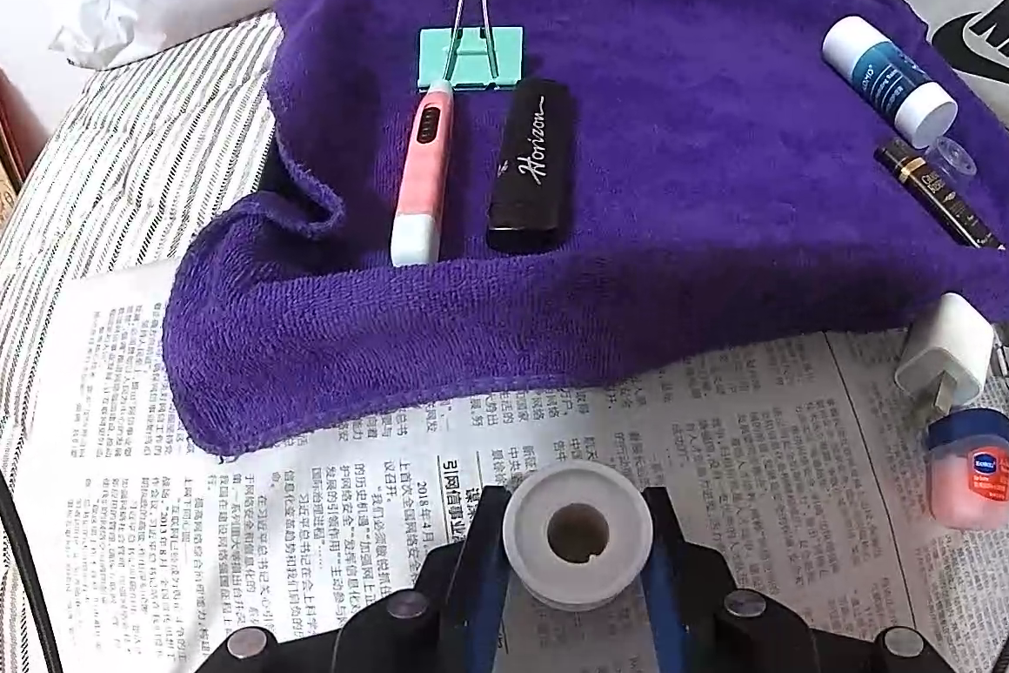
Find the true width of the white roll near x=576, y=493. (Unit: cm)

2.9

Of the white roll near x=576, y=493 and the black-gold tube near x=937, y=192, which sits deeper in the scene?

black-gold tube

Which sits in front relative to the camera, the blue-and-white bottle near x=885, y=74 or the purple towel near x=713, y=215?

purple towel

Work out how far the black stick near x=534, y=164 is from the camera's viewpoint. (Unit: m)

0.157

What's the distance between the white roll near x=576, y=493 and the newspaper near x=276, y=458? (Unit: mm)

82

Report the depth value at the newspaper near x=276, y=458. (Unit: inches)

4.9

